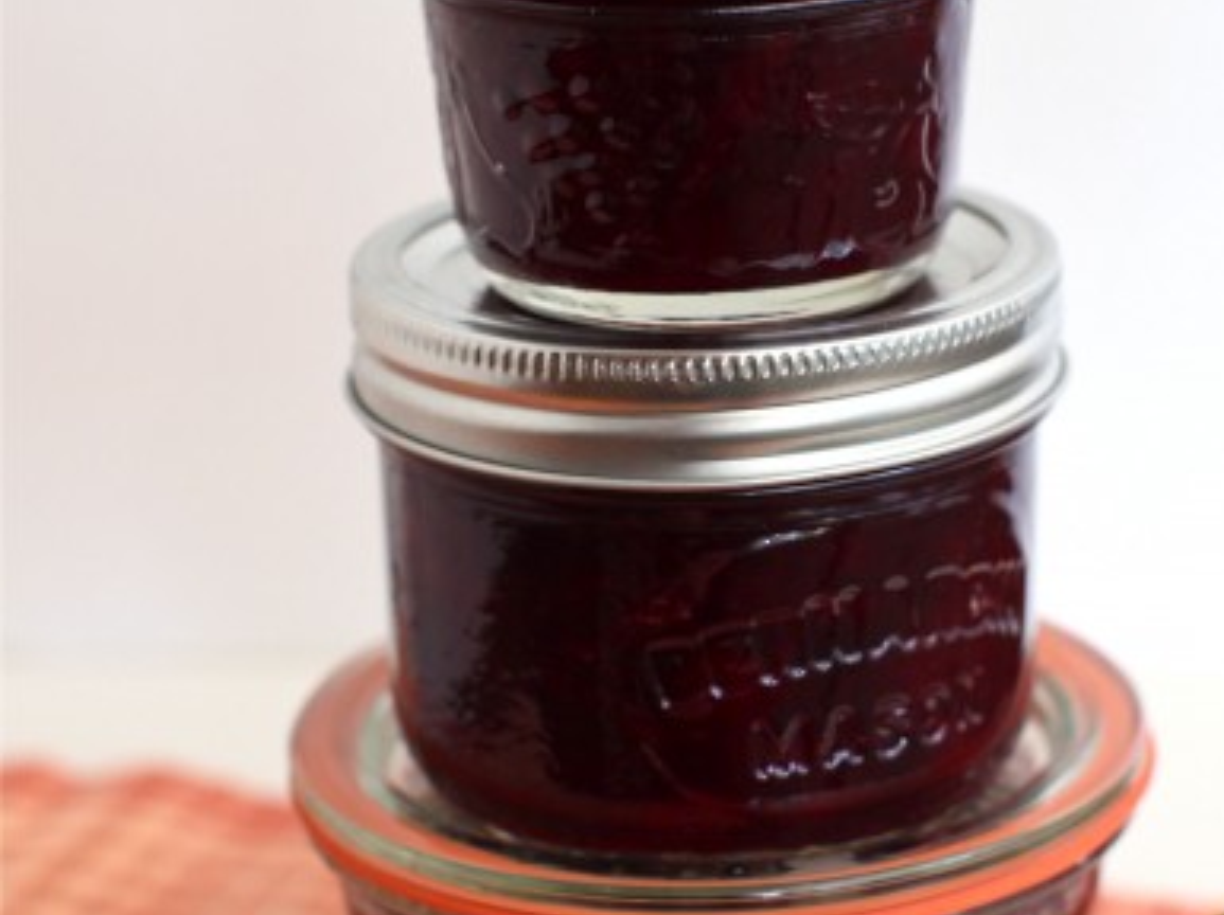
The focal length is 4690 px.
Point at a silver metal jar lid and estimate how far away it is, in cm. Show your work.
Pixel: (707, 386)
Edge pixels: (351, 379), (1063, 360)
Size in the image = sqrt((1063 - 351)**2 + (379 - 360)**2) = 712 px
True size ~ 8.7 cm
Depth = focal length * true size / size in the image = 4690 * 8.7 / 712 = 57.3 cm
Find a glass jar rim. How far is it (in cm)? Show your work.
Pixel: (726, 907)
Edge pixels: (344, 875), (1120, 830)
Size in the image = sqrt((1120 - 344)**2 + (875 - 830)**2) = 777 px
True size ~ 9.6 cm
Depth = focal length * true size / size in the image = 4690 * 9.6 / 777 = 57.9 cm
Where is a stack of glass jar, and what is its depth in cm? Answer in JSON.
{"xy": [716, 570], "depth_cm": 56.4}
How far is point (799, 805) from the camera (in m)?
0.576
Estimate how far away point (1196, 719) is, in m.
0.789
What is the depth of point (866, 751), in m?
0.578
